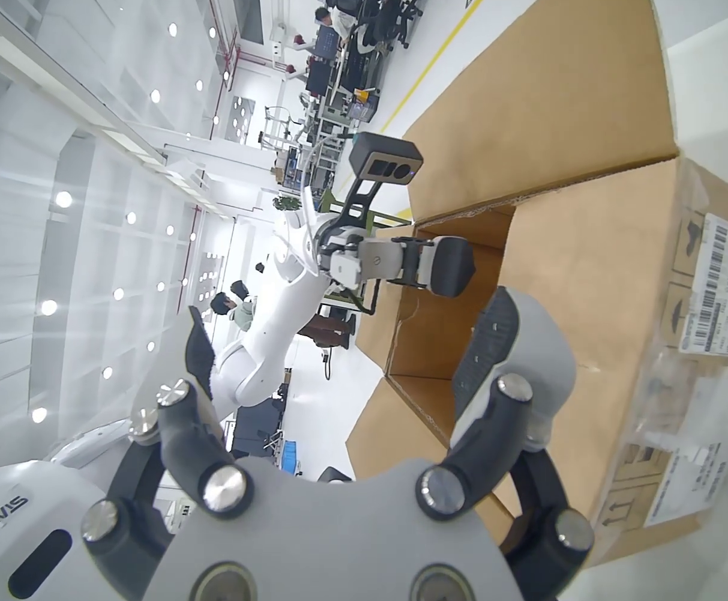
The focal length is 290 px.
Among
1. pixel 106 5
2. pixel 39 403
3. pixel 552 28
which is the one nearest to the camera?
pixel 552 28

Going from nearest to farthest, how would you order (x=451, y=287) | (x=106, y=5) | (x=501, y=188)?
(x=501, y=188), (x=451, y=287), (x=106, y=5)

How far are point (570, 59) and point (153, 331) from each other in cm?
703.8

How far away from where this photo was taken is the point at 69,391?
3.93 m

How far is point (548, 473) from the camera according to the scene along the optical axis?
7.6 centimetres

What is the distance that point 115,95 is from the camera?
347.0cm

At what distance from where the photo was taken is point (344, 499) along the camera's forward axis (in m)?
0.06

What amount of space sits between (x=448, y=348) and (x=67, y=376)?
5.85 m

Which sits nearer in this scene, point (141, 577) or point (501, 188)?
point (141, 577)

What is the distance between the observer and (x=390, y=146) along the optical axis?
0.866 ft

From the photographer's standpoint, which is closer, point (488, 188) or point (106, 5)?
point (488, 188)

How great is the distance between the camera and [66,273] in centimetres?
363.8

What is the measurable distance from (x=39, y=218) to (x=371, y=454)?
5160 mm

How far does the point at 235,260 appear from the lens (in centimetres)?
621.4

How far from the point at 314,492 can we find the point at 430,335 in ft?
1.32

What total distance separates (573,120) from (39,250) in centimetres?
536.9

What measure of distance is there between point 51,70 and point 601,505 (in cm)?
481.1

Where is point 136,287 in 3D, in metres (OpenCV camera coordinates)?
(-4.270, -0.217, 4.980)

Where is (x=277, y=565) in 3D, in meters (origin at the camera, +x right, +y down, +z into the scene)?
(-0.015, 0.047, 0.048)

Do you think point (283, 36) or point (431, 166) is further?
point (283, 36)

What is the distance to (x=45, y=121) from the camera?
114.34 inches

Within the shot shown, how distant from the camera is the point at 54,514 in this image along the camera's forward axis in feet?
0.77

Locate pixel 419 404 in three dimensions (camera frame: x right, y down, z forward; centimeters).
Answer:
(6.0, 12.1, 33.5)
